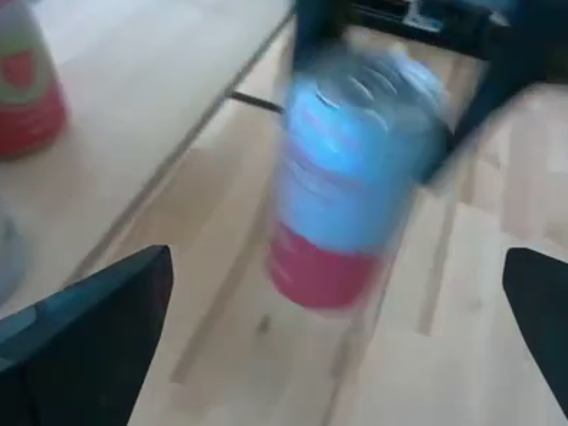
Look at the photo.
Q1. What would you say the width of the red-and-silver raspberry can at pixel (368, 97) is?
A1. 5.6 centimetres

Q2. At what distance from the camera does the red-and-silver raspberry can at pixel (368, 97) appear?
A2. 17.4 centimetres

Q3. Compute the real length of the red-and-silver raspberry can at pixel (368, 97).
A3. 11.9 centimetres

